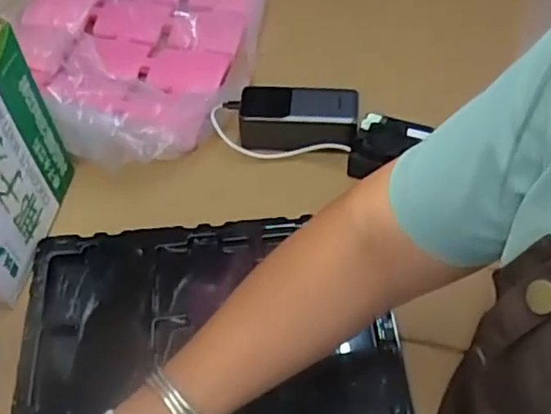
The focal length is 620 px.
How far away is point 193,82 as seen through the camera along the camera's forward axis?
790 millimetres

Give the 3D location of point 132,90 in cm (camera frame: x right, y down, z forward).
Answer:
(-14.4, -11.5, 63.3)

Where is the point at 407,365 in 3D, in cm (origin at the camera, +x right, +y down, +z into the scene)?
(11.7, 14.1, 54.4)

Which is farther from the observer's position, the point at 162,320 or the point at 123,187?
the point at 123,187

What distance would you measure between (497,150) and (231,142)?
0.427m

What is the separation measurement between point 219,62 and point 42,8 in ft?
0.894

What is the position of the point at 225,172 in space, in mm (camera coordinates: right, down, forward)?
(-57, -37, 707)

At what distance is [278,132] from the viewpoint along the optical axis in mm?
700

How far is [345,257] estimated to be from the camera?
41.3 cm

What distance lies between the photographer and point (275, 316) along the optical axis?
412 mm

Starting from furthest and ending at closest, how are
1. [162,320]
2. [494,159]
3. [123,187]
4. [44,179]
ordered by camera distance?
[123,187] → [44,179] → [162,320] → [494,159]

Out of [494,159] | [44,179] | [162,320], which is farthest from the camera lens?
[44,179]

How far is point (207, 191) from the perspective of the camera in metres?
0.715

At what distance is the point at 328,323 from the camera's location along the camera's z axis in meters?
0.417

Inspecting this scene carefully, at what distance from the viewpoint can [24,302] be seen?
0.592 m

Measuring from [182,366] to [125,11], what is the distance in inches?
22.62

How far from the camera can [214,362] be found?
41.3 cm

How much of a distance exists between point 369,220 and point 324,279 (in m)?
0.050

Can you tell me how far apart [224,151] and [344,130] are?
0.133 meters

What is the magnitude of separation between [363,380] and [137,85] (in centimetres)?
36.0

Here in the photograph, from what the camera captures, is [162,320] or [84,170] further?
[84,170]

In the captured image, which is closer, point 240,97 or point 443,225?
point 443,225

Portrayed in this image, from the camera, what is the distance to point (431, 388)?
0.521 m
